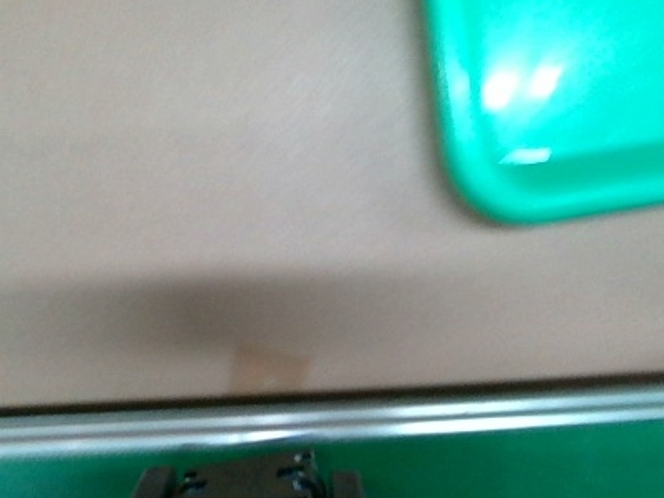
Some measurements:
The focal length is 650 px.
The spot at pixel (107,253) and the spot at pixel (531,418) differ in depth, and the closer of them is the spot at pixel (531,418).
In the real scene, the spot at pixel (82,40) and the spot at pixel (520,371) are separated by 207 millimetres, point to point.
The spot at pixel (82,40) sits 236 millimetres from the camera.
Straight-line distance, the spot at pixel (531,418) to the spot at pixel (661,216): 114 millimetres.
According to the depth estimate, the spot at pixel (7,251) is 240 millimetres from the camera.
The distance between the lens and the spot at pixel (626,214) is 249 millimetres.
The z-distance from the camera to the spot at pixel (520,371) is 252 millimetres.
